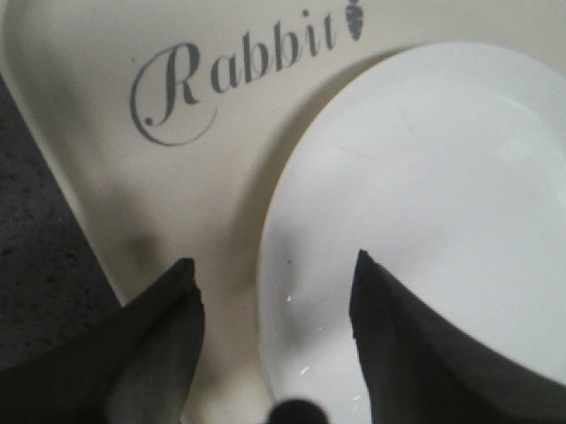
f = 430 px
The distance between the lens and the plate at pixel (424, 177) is 176 mm.
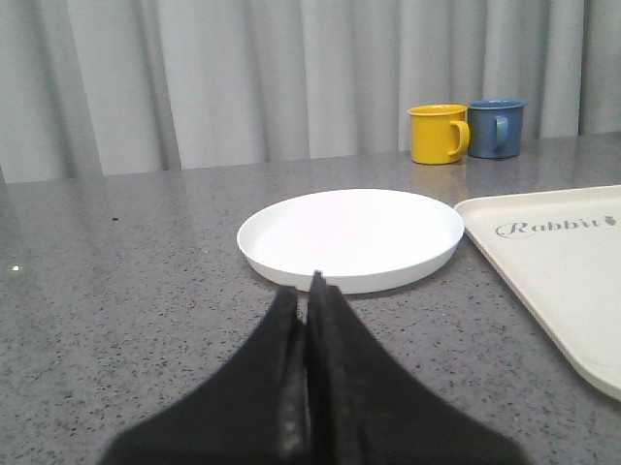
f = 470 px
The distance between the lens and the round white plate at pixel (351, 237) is 421 mm.
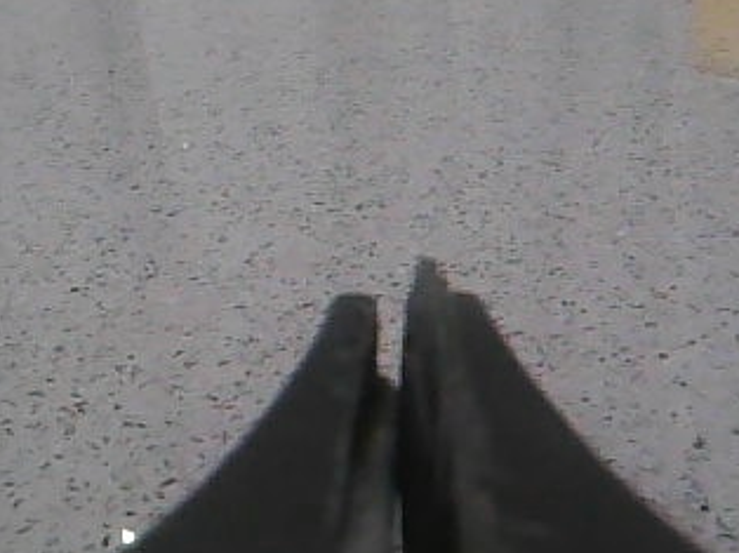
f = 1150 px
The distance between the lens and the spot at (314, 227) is 355 mm.
